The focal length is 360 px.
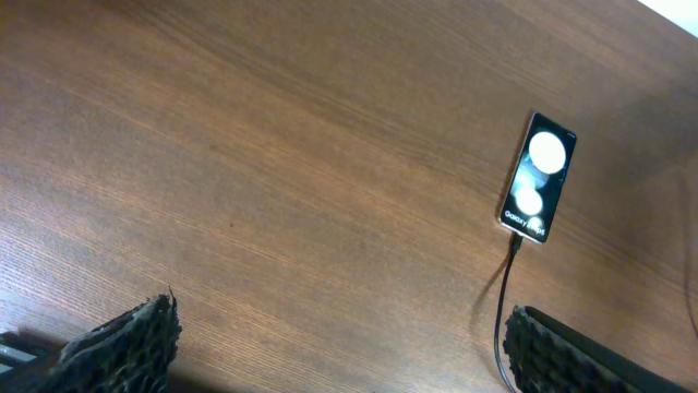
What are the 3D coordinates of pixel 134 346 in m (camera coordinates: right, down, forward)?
(-0.047, 0.033, 0.077)

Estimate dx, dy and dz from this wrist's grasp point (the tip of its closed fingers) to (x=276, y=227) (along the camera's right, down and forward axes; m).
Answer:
(-0.077, -0.001, 0.282)

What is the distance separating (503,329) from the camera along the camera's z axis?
1.369 feet

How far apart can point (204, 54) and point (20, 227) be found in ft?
0.802

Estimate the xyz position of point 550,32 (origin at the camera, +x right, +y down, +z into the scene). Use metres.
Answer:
(0.291, -0.240, 0.510)

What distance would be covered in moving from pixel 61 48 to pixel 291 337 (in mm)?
377

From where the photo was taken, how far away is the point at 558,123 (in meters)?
0.478

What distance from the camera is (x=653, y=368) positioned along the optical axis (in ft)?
1.492

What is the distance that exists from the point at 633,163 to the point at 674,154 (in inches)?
3.28

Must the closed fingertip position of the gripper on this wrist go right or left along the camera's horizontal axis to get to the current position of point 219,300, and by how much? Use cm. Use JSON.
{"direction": "left", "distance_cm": 12.9}

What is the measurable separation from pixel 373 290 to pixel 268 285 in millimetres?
113

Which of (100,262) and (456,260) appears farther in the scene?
(456,260)

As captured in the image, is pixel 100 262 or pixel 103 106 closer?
pixel 100 262

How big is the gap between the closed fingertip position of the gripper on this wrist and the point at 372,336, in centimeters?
31.0

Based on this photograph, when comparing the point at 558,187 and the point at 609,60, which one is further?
the point at 609,60

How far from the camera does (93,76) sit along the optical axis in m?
0.359

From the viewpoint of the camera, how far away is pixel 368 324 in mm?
382

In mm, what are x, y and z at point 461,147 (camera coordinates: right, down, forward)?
(141, -62, 444)

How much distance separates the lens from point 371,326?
0.383m

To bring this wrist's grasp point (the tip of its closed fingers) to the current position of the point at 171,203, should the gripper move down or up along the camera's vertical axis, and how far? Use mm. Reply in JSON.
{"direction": "up", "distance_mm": 27}

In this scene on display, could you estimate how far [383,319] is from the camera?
387 mm

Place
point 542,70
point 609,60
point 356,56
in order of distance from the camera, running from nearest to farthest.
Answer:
1. point 356,56
2. point 542,70
3. point 609,60

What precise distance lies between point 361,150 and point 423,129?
0.281ft

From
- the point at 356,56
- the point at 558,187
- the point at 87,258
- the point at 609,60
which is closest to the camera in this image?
the point at 87,258

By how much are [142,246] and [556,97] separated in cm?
54.8

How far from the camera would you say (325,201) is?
39.3 cm

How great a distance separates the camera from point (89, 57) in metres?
0.362
